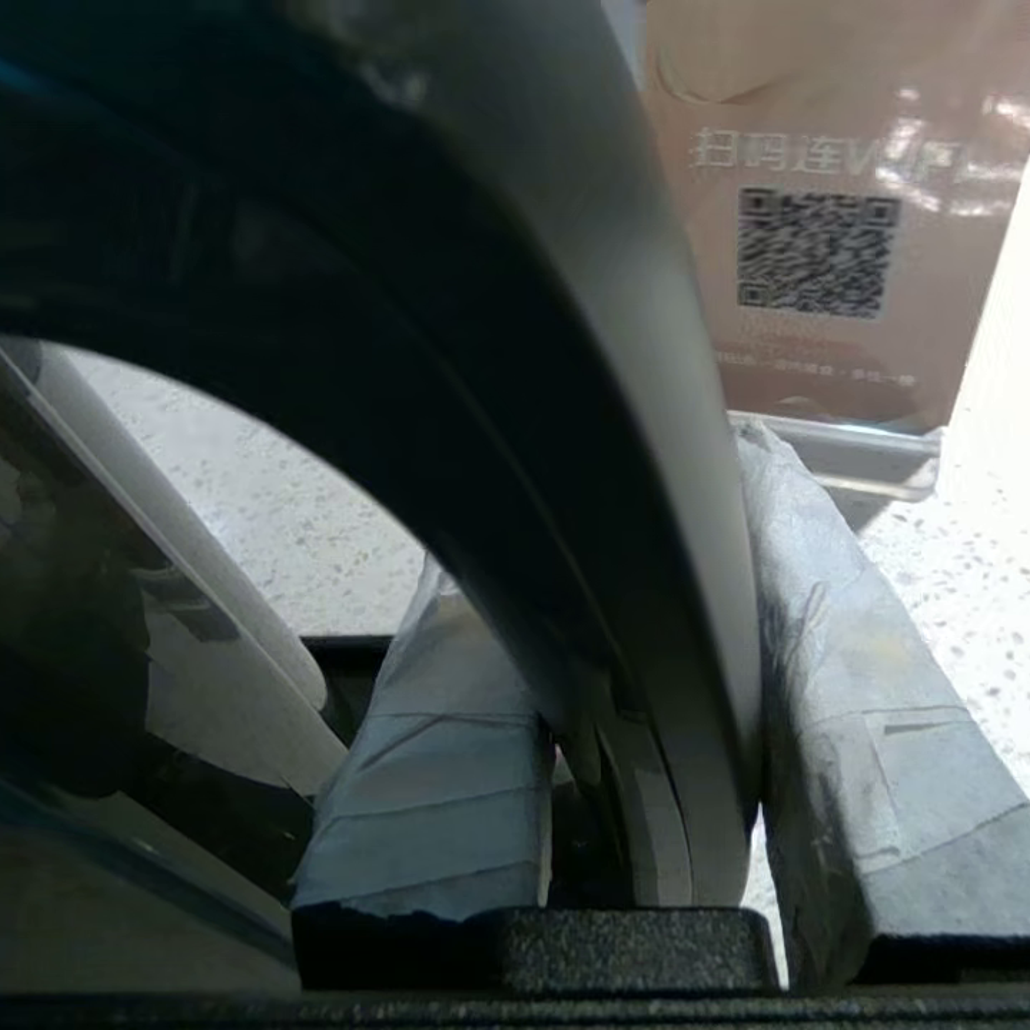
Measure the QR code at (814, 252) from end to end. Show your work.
True span ≈ 4.5 cm
Opposite edges: (737, 246), (891, 259)
Span in pixels = sqrt((891 - 737)^2 + (259 - 246)^2) = 155 px
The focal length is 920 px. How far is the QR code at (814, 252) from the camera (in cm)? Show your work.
Distance from the camera = focal length * true span / span in pixels = 920 * 4.5 / 155 = 26.7 cm
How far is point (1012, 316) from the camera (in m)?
0.358
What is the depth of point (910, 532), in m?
0.304
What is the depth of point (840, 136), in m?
0.243
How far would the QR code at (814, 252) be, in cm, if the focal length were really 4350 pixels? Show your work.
Distance from the camera = focal length * true span / span in pixels = 4350 * 4.5 / 155 = 126.3 cm
